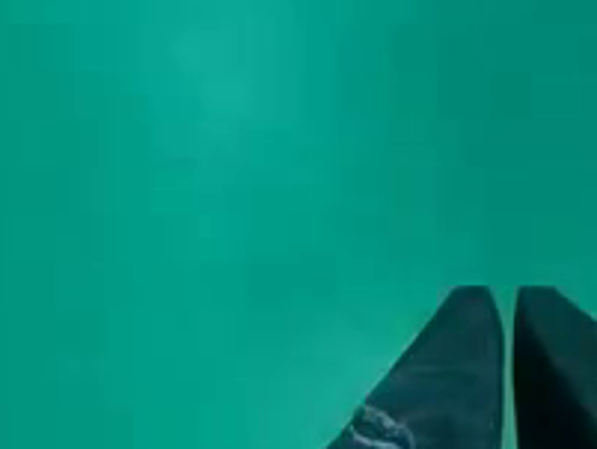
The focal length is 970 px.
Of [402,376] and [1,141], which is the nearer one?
[402,376]

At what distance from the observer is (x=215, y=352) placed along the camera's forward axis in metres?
0.289

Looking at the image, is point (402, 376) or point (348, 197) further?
point (348, 197)

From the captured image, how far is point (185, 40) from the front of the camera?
0.923 feet

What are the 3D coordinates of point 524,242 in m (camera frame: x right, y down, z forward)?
(0.066, 0.005, 0.276)

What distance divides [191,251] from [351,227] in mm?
47

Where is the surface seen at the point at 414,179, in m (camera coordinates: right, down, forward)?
(0.034, -0.013, 0.278)

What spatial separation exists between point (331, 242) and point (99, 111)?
7.6 centimetres

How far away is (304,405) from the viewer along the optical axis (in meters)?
0.288

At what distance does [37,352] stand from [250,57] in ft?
0.346

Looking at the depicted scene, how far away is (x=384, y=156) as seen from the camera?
0.279m

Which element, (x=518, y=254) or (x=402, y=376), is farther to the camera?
(x=518, y=254)

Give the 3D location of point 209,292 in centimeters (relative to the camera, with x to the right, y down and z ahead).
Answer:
(-2.5, 2.0, 28.7)

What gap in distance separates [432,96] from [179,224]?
82 millimetres

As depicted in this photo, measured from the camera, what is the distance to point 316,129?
280mm

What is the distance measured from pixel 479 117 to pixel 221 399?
112 mm

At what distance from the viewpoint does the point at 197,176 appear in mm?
285

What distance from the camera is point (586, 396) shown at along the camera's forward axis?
7.5cm

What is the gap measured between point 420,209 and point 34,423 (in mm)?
129

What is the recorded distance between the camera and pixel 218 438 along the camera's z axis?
0.954 feet

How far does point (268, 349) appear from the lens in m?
0.287
